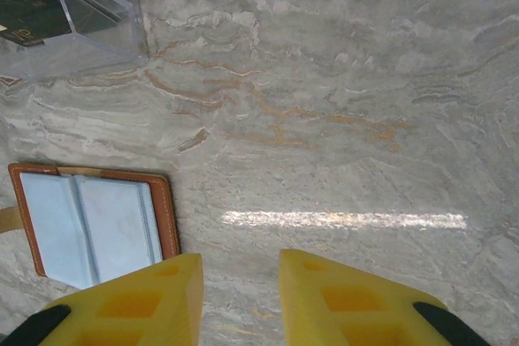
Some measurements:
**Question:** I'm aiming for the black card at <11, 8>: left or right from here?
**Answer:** left

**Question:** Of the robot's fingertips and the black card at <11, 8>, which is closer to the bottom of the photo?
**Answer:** the robot's fingertips

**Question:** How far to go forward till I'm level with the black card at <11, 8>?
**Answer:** 12.4 centimetres

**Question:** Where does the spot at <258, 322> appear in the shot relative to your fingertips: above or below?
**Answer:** below

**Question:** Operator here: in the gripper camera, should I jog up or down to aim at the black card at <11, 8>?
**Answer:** up

